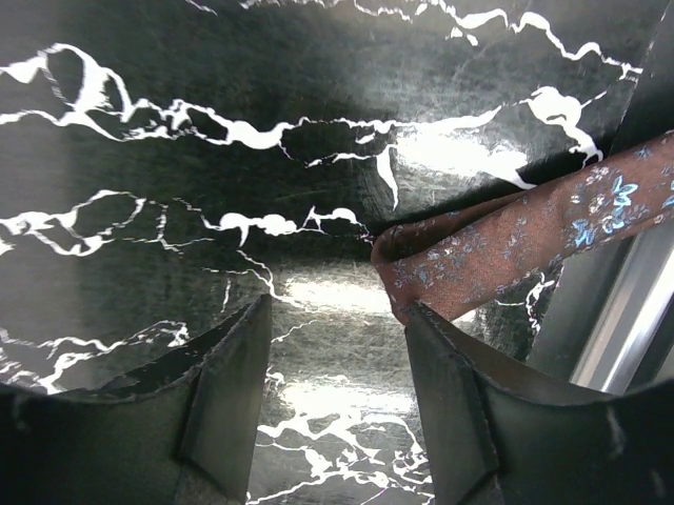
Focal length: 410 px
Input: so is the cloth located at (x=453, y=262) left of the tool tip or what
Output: no
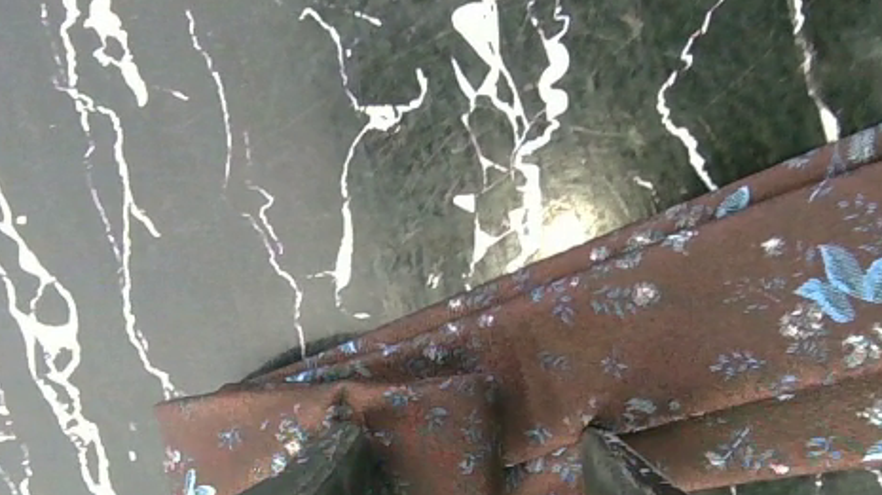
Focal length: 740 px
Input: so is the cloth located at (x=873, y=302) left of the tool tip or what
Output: no
